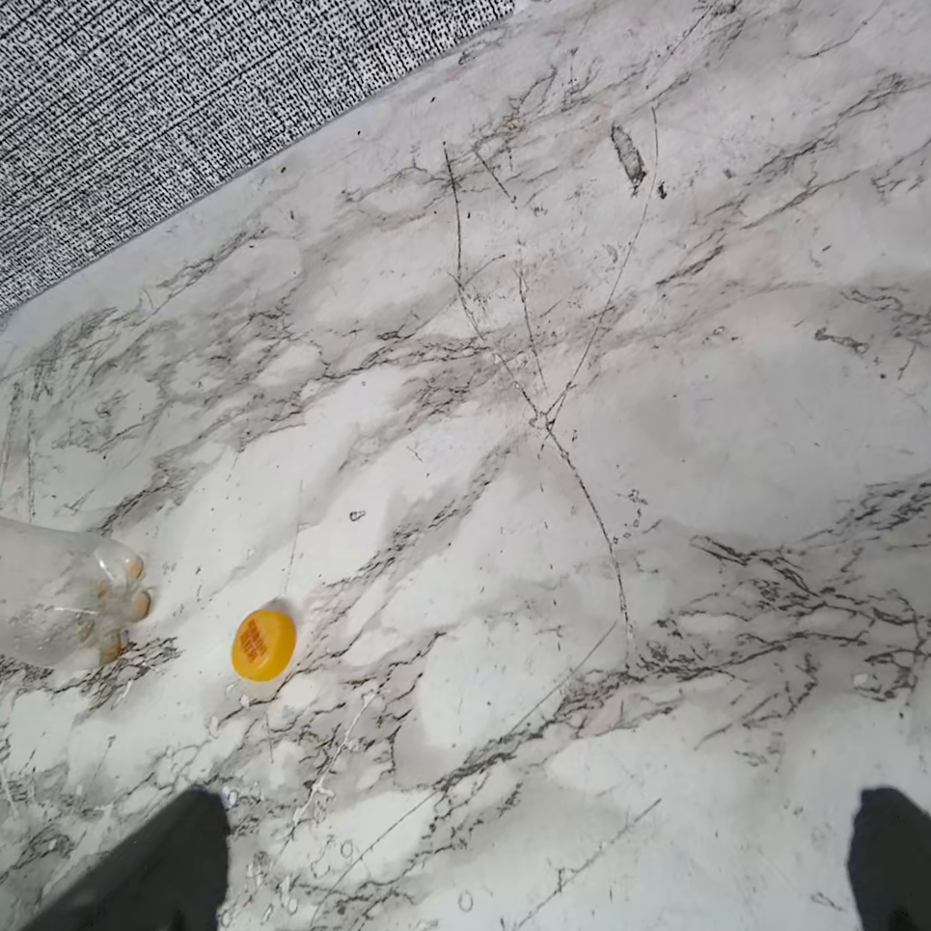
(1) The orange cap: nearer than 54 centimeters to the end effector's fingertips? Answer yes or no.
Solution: Yes
